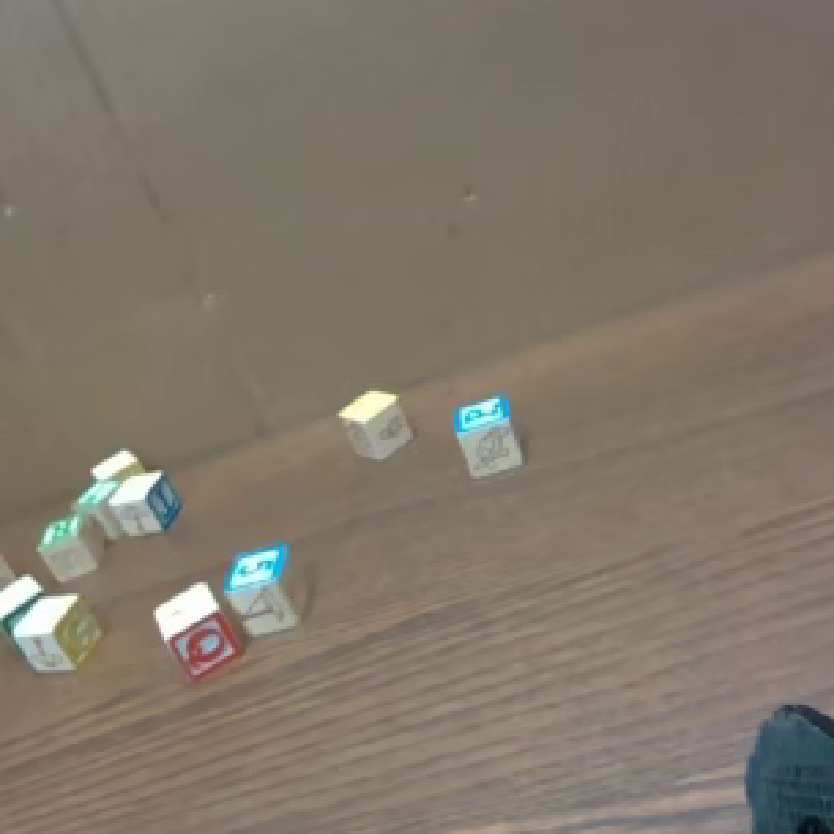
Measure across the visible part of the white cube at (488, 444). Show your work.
Real size ≈ 3.7 cm
Endpoints: (478, 404), (495, 470)
Apparent size = √((495 − 478)² + (470 − 404)²) = 68 px
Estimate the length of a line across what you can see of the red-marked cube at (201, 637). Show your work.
Real size ≈ 3.9 cm
Endpoints: (178, 598), (218, 666)
Apparent size = √((218 − 178)² + (666 − 598)²) = 79 px
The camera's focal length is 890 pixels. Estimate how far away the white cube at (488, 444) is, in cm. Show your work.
Distance = focal length × real size / apparent size = 890 × 3.7 / 68 = 48.4 cm
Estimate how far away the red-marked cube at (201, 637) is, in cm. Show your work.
Distance = focal length × real size / apparent size = 890 × 3.9 / 79 = 43.9 cm
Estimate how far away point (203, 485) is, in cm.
62.3
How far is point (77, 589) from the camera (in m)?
0.566
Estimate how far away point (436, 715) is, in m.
0.349
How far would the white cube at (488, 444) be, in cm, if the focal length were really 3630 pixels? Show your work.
Distance = focal length × real size / apparent size = 3630 × 3.7 / 68 = 197.5 cm
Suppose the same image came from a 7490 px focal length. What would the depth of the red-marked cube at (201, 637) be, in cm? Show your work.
Distance = focal length × real size / apparent size = 7490 × 3.9 / 79 = 369.8 cm
